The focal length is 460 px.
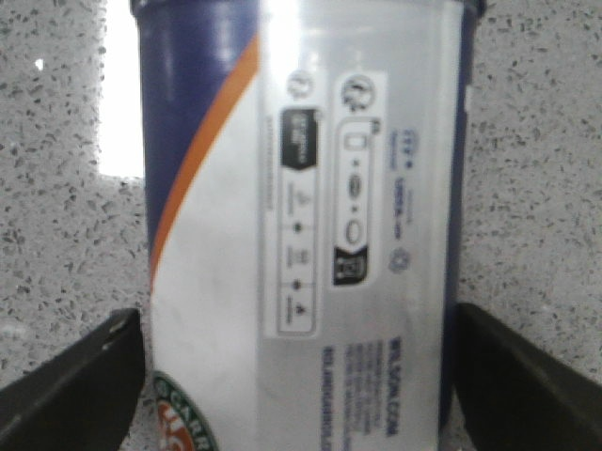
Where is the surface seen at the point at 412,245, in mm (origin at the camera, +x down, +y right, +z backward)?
(6, 21, -85)

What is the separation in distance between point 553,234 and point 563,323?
0.116 feet

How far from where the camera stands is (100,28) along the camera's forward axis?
0.444 feet

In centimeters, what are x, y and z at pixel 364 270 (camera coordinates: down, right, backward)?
(1.0, 1.2, -8.3)

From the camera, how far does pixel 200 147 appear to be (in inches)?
3.20

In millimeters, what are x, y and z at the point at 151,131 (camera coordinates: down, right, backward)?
(-16, -28, -89)

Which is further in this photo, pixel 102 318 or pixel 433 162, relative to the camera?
pixel 102 318

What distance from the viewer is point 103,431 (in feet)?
0.308

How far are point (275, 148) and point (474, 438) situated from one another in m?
0.081

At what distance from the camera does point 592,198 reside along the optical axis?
168 mm

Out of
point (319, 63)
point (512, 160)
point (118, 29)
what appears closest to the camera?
point (319, 63)

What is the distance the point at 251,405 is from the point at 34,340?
0.316 feet

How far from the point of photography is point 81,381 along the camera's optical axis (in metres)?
0.085

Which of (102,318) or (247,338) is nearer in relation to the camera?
(247,338)

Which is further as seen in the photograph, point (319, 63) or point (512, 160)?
point (512, 160)

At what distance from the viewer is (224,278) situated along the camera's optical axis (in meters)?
0.084

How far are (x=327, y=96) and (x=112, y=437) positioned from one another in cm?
8.2

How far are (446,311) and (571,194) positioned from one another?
0.103m

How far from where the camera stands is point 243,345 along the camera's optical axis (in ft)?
0.280

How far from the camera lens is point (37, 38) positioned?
134 millimetres

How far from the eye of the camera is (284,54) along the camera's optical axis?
0.247ft

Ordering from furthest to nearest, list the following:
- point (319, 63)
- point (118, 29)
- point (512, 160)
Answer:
point (512, 160)
point (118, 29)
point (319, 63)

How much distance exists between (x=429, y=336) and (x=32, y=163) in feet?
0.399
